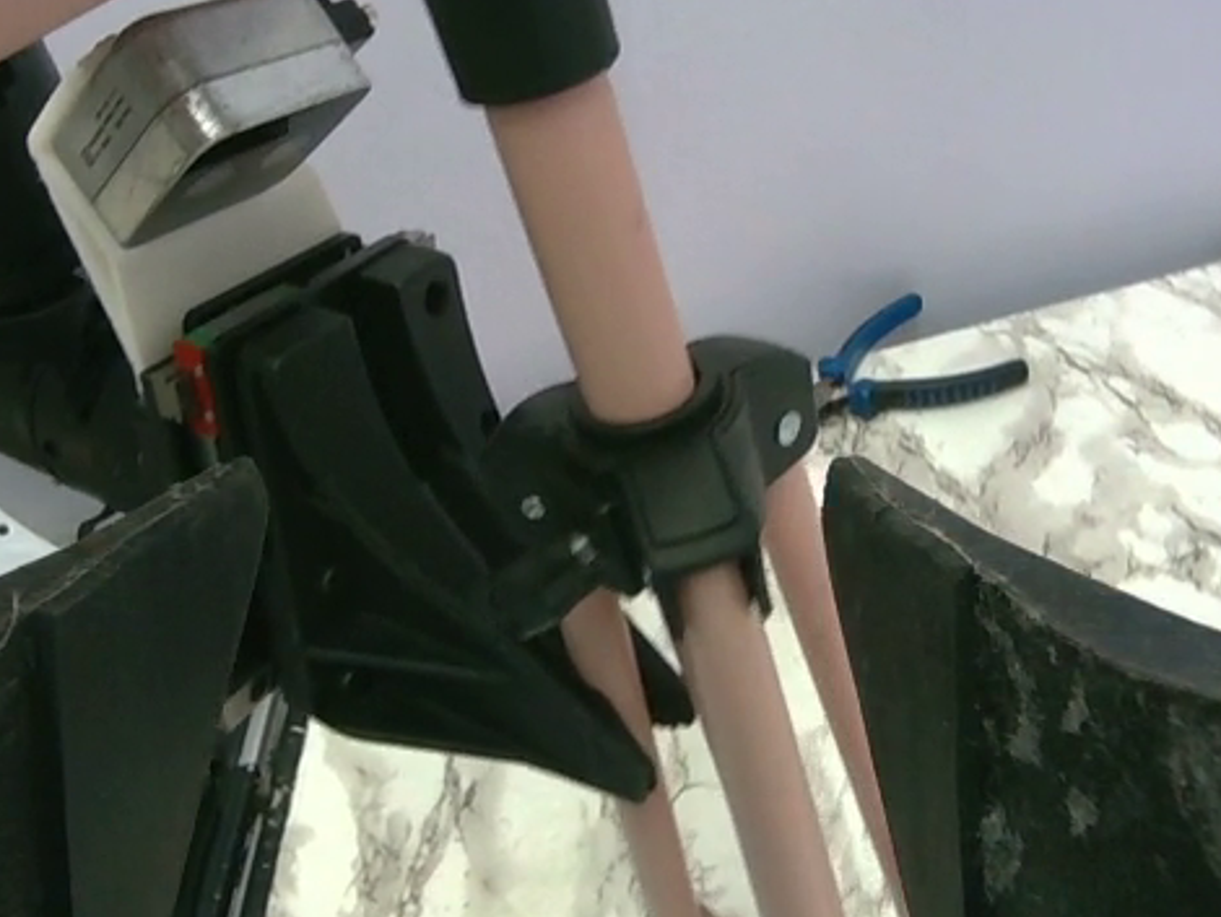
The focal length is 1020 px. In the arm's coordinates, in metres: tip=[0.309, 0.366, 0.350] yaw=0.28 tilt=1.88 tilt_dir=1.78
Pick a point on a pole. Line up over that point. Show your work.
Pole: at (585, 235)
Where the gripper would land: below the image
Error right in the image ~ 0.014 m
Error up in the image ~ 0.018 m
Image right, in the arm's axes = (cos(yaw), sin(yaw)) = (cos(0.28), sin(0.28)) = (0.961, 0.276)
Image up, in the arm's axes = (-sin(yaw), cos(yaw)) = (-0.276, 0.961)
Move = error right * image right + error up * image up = 0.014 * (0.961, 0.276) + 0.018 * (-0.276, 0.961) = (0.008, 0.021) m
Target = tip + move = (0.309, 0.366) + (0.008, 0.021) = (0.317, 0.387) m
Distance to move = sqrt(0.008**2 + 0.021**2) = 0.022 m
Lined up to begin with (within 0.02 m)? 0.022 >= 0.02, so no
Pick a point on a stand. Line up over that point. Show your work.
Stand: at (715, 471)
Where the gripper would land: below the image
Error right in the image ~ 0.026 m
Error up in the image ~ 0.009 m
Image right, in the arm's axes = (cos(yaw), sin(yaw)) = (cos(0.28), sin(0.28)) = (0.961, 0.276)
Image up, in the arm's axes = (-sin(yaw), cos(yaw)) = (-0.276, 0.961)
Move = error right * image right + error up * image up = 0.026 * (0.961, 0.276) + 0.009 * (-0.276, 0.961) = (0.023, 0.016) m
Target = tip + move = (0.309, 0.366) + (0.023, 0.016) = (0.332, 0.382) m
Distance to move = sqrt(0.023**2 + 0.016**2) = 0.028 m
Lined up to begin with (within 0.02 m)? 0.028 >= 0.02, so no
